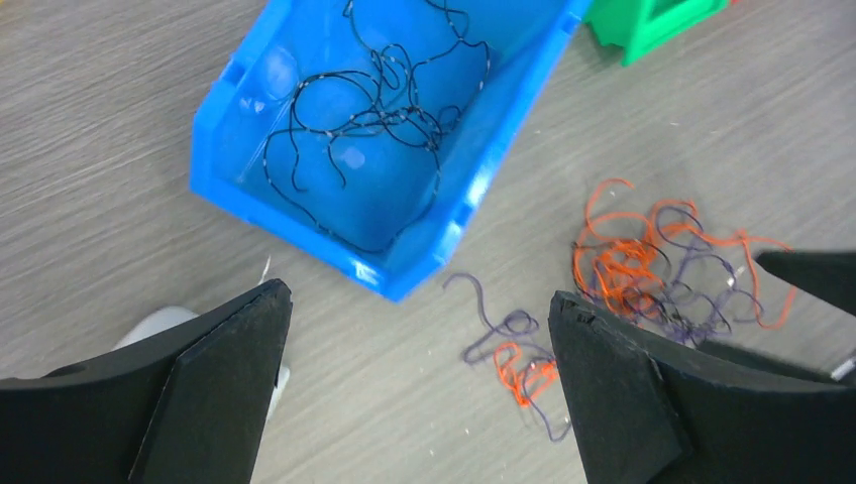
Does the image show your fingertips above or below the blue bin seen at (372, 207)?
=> Below.
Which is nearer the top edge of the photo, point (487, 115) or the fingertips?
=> Point (487, 115).
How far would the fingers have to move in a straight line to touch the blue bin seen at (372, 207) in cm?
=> 20.6 cm.
